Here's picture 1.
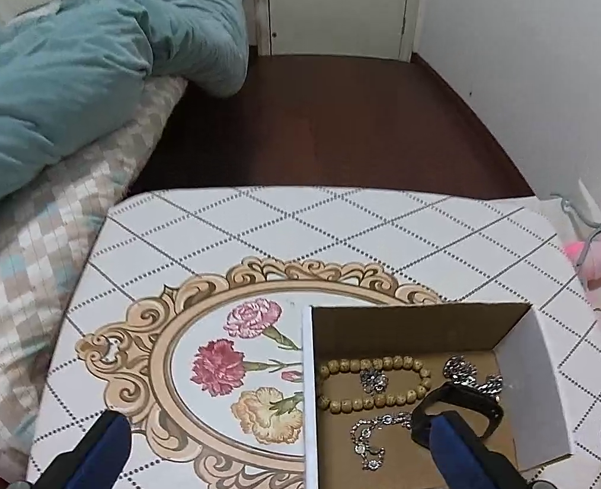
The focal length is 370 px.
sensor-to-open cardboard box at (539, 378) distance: 21 cm
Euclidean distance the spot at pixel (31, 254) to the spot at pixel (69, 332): 11 cm
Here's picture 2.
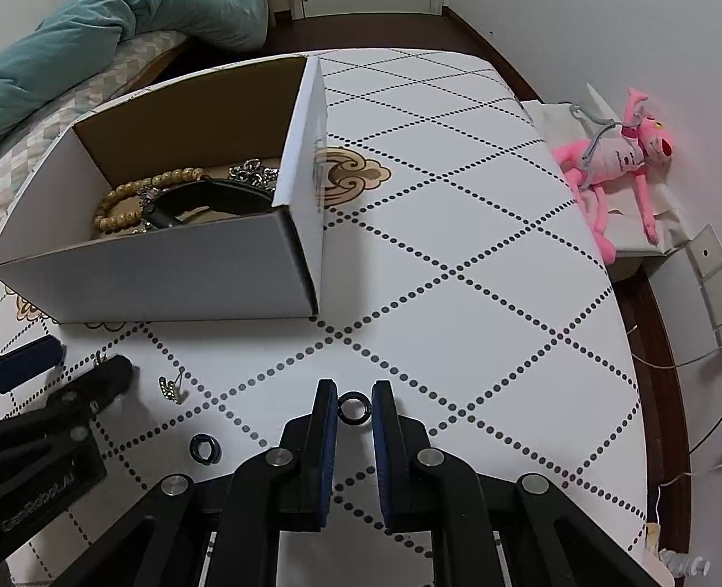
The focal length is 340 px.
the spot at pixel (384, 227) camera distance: 18 cm
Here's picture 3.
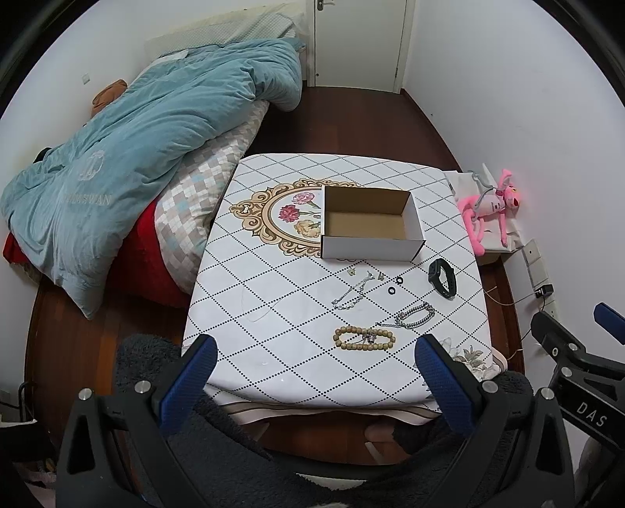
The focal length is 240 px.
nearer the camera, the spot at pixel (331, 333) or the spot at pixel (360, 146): the spot at pixel (331, 333)
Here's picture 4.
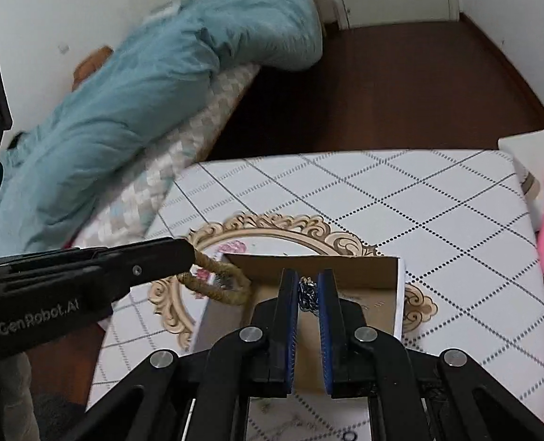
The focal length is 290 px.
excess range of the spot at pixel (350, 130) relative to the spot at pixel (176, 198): 61 cm
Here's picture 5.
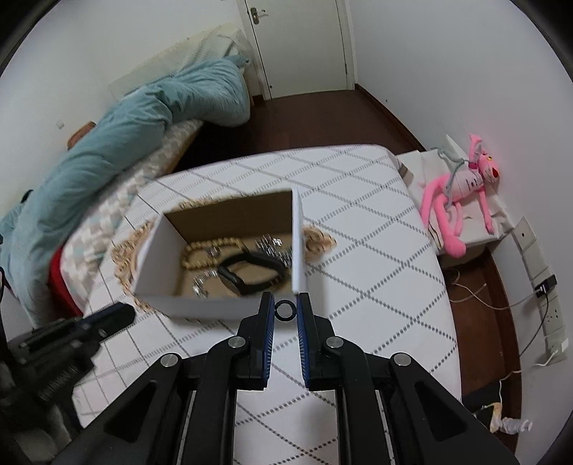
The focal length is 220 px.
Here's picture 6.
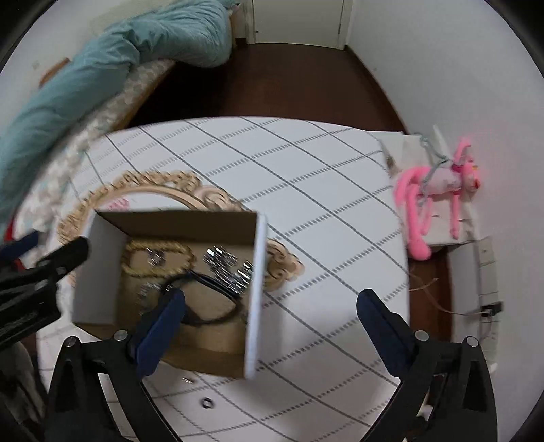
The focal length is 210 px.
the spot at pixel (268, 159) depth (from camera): 26 cm
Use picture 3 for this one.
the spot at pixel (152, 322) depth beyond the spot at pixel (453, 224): 33 cm
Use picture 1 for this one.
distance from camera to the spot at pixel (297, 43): 197 cm
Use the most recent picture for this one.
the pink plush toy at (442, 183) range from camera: 47 cm
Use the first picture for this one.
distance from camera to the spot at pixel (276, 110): 147 cm
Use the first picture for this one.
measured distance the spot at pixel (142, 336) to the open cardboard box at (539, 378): 32 cm
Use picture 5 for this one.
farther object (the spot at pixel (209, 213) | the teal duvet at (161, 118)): the teal duvet at (161, 118)
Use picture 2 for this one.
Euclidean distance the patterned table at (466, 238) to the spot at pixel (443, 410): 9 cm
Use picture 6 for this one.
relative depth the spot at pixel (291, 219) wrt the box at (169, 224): 5 cm
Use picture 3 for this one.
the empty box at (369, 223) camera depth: 47 cm
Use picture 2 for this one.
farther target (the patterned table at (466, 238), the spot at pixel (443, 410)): the patterned table at (466, 238)
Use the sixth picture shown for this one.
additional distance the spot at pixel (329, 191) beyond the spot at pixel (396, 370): 18 cm
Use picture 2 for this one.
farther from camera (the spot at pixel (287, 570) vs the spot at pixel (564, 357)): the spot at pixel (564, 357)
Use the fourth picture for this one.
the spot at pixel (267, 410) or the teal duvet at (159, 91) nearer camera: the spot at pixel (267, 410)
